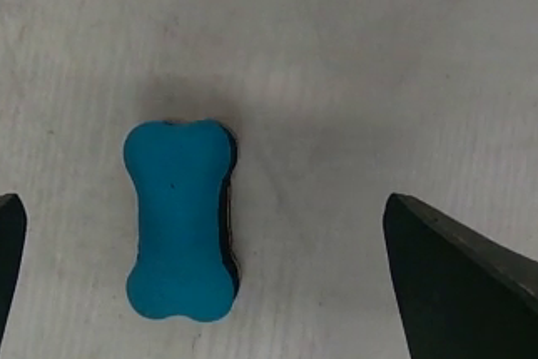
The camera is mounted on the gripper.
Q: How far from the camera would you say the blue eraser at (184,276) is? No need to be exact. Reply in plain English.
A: The blue eraser has a depth from the camera of 23 cm.
